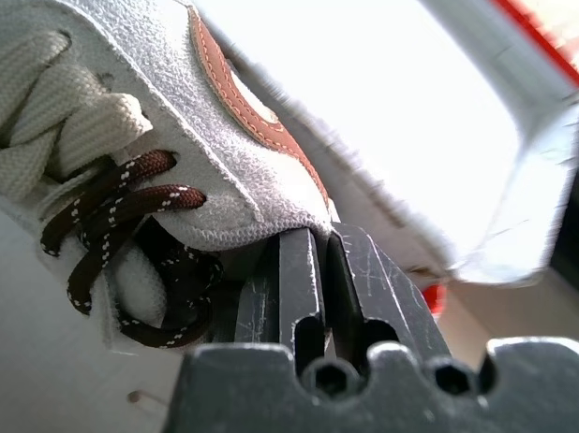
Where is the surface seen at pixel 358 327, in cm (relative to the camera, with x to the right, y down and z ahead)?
(1.2, 1.9, 6.4)

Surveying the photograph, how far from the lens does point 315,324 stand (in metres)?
0.062

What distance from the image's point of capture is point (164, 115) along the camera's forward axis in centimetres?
7.6

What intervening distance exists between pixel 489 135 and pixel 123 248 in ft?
0.657

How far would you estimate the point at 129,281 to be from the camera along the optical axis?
0.077 meters

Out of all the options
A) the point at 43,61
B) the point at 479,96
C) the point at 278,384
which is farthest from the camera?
the point at 479,96

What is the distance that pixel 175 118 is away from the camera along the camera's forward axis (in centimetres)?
7.6

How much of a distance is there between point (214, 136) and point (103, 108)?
2.2 cm

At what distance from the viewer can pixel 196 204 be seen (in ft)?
0.245

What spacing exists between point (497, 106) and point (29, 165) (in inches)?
9.39

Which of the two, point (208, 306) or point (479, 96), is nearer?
point (208, 306)

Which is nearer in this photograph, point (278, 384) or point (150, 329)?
point (278, 384)

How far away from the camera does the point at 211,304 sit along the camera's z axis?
83 millimetres

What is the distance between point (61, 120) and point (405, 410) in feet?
0.268

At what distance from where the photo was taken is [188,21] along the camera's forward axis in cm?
8.9

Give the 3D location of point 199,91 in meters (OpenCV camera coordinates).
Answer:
(-0.020, -0.028, 0.082)

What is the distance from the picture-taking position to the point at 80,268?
0.244 feet

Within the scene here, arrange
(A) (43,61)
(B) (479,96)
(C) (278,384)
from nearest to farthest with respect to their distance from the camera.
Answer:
(C) (278,384) < (A) (43,61) < (B) (479,96)

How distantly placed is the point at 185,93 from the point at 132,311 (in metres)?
0.048

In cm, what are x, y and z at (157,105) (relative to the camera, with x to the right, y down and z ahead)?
(-2.7, -2.3, 7.6)

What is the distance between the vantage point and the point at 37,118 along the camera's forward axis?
76mm

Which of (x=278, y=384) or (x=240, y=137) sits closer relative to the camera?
(x=278, y=384)

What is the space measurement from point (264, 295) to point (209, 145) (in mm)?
33
